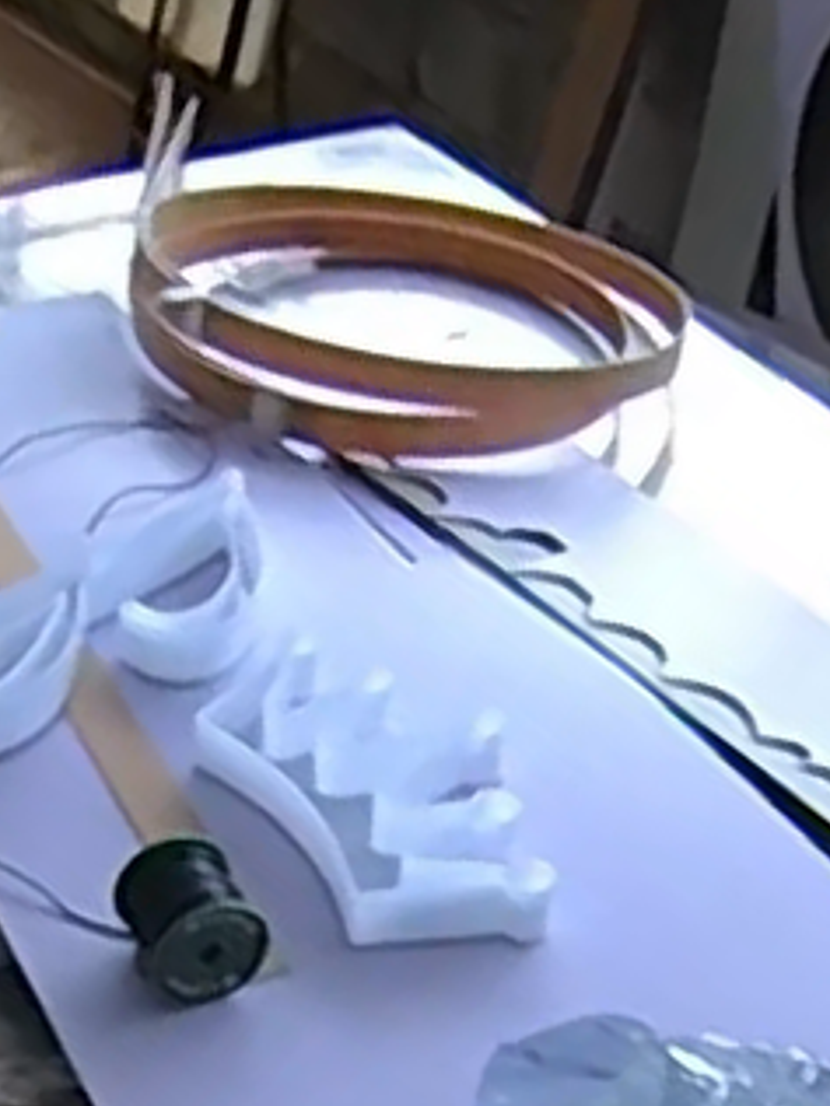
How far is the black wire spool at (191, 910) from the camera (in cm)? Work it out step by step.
Endpoints: (141, 848), (234, 994)
Physical span ≈ 9.6 cm
Span in pixels = √((234 - 141)² + (994 - 848)²) = 173 px
Focal length ≈ 2060 px
Depth = focal length · physical span / span in pixels = 2060 · 9.6 / 173 = 114.3 cm
